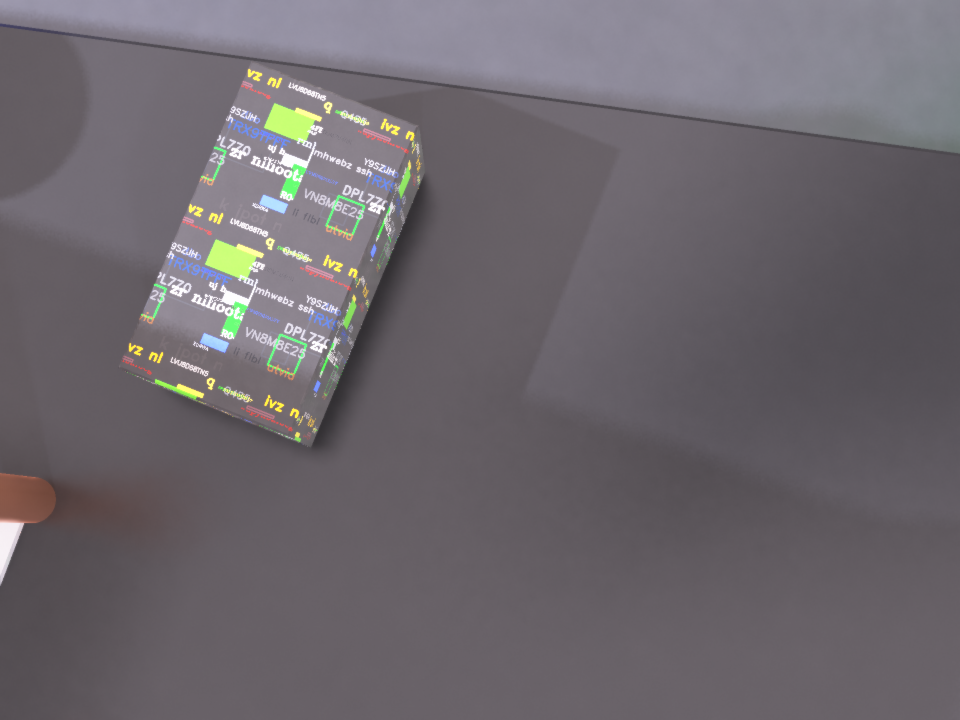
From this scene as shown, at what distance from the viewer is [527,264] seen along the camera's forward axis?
58.9cm

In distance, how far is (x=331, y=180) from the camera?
0.522 meters

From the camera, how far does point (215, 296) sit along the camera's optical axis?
1.695 ft

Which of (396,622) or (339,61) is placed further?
(339,61)

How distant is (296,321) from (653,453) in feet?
0.541

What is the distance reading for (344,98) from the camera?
526mm

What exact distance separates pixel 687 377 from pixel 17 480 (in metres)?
0.276

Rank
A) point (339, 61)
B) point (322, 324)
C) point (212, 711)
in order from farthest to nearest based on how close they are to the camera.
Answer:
point (339, 61)
point (212, 711)
point (322, 324)

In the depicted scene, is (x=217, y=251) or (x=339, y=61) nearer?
(x=217, y=251)

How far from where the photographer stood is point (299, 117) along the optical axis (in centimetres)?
52.5

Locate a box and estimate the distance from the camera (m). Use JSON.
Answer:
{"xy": [279, 254], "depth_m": 0.519}

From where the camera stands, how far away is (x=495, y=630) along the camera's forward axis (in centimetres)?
57.0

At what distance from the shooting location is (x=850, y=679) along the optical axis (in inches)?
22.36

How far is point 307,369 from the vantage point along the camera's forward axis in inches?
20.22

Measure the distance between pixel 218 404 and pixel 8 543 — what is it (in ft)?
0.418

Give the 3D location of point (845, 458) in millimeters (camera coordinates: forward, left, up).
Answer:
(579, -154, -42)

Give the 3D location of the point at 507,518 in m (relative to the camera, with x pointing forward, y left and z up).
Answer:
(0.575, -0.012, -0.067)

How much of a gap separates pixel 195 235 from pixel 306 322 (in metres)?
0.054
